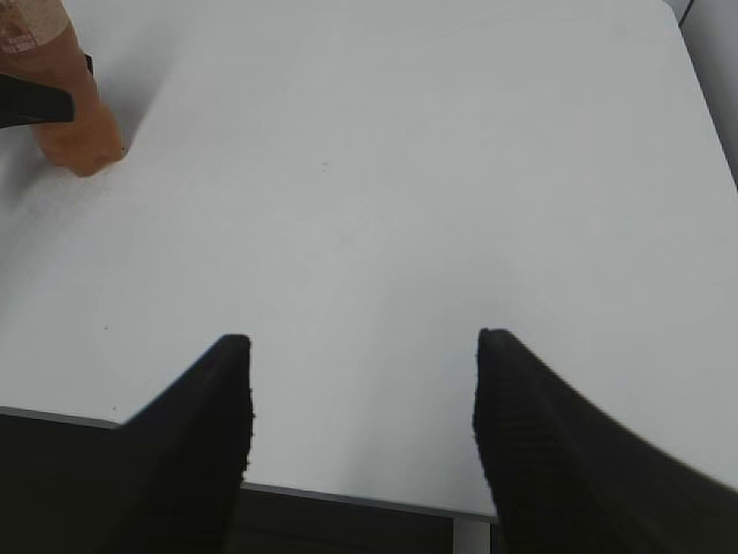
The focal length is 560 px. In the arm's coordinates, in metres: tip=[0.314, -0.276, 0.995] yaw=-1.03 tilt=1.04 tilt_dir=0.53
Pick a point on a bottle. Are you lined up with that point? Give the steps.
Bottle: pixel (84, 141)
Where the gripper would land if lowered straight down: (352, 547)
Offset right in the image ≈ -0.207 m
Offset up in the image ≈ 0.282 m
Image right, in the arm's axes = (cos(yaw), sin(yaw)) = (cos(-1.03), sin(-1.03)) = (0.515, -0.857)
Image up, in the arm's axes = (-sin(yaw), cos(yaw)) = (0.857, 0.515)
Move = offset right * image right + offset up * image up = -0.207 * (0.515, -0.857) + 0.282 * (0.857, 0.515) = (0.135, 0.323) m
Goal = tip + move = (0.314, -0.276) + (0.135, 0.323) = (0.449, 0.047) m
Length of the move = sqrt(0.135^2 + 0.323^2) = 0.350 m
Lined up (within 0.02 m)? 0.350 >= 0.02, so no
